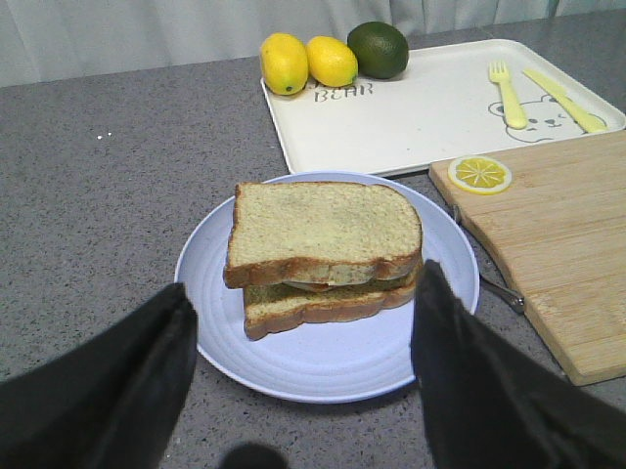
the spot at pixel (294, 18) depth value (centimetres) ... 72.1
farther from lens, the spot at pixel (264, 155) or the spot at pixel (504, 192) ... spot at pixel (264, 155)
the spot at pixel (290, 374) z distance from camera (centimetres) ... 32.5
sensor-to-spot at pixel (12, 371) distance (centimetres) ... 33.9
estimated 3D distance, the spot at pixel (290, 374) to the spot at pixel (333, 116) (centimetres) ... 35.0
